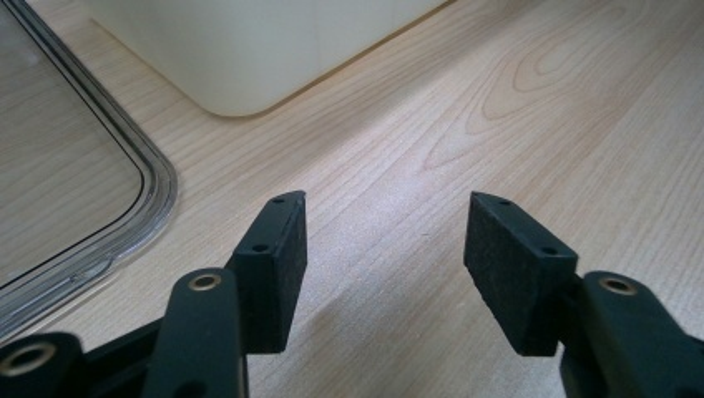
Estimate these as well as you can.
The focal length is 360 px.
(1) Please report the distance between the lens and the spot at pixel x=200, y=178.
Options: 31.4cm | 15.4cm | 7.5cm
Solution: 15.4cm
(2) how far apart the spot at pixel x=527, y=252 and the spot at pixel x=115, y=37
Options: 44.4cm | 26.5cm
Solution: 26.5cm
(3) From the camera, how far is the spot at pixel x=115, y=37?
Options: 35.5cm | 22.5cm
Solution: 22.5cm
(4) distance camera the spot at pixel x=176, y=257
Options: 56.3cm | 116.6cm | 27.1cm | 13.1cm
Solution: 13.1cm
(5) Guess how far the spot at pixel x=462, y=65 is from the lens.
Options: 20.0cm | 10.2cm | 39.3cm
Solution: 20.0cm
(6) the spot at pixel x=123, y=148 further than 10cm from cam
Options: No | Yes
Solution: Yes
